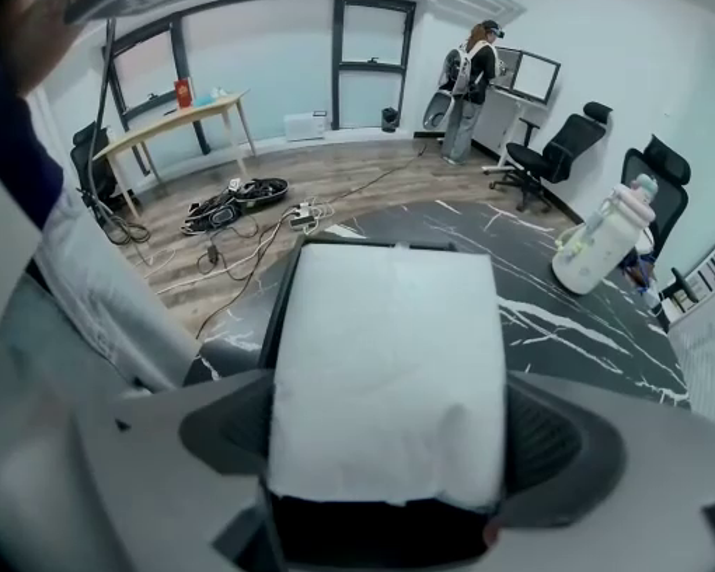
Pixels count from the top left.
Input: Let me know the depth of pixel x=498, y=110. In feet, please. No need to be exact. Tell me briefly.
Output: It's about 6 feet away.
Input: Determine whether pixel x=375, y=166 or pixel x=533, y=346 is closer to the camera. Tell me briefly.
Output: Pixel x=533, y=346.
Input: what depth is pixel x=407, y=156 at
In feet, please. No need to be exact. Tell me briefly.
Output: About 7 feet.
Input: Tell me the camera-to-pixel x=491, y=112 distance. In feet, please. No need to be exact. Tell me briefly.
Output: About 6 feet from the camera.
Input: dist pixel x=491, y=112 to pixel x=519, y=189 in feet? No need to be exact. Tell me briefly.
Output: Approximately 4 feet.
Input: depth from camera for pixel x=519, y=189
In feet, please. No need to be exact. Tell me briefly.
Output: 6 feet or so.
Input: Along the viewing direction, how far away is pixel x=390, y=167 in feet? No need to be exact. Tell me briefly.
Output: About 7 feet.
